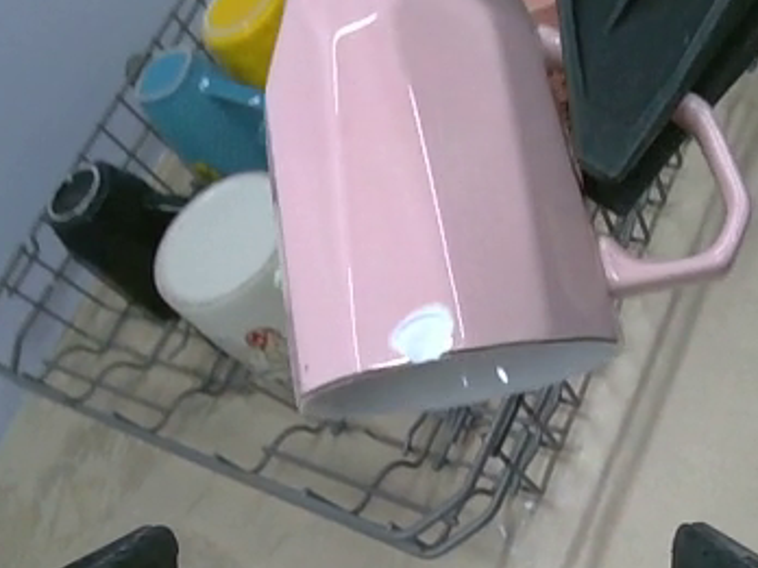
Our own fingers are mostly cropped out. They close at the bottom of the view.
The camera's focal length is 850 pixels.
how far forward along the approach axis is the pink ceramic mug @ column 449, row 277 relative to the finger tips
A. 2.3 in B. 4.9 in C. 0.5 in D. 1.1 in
A. 2.3 in
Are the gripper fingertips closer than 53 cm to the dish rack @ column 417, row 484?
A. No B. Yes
B. Yes
